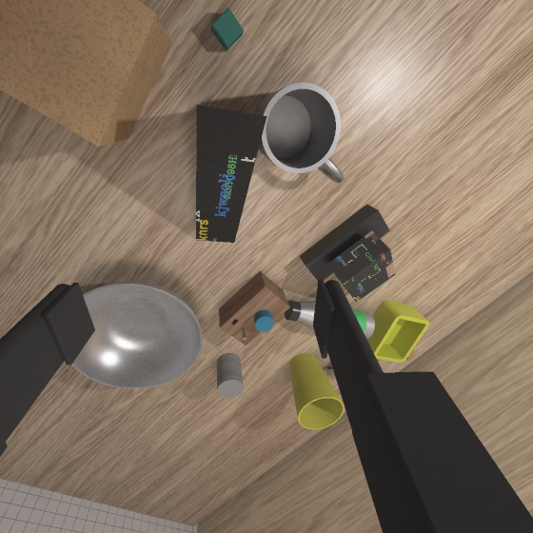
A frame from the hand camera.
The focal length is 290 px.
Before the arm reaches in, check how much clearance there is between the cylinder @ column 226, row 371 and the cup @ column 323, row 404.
around 0.082 meters
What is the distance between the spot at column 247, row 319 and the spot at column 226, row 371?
around 0.106 meters
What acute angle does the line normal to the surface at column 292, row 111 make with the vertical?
around 0°
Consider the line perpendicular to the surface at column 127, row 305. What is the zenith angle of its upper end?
around 1°
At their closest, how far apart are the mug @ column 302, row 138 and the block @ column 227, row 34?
around 0.056 meters
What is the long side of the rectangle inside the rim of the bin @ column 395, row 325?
around 0.077 meters
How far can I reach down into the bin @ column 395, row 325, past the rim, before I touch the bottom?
around 0.037 meters
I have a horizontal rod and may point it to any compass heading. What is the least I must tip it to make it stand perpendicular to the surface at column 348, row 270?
around 31°
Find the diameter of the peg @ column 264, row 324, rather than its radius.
around 0.026 meters
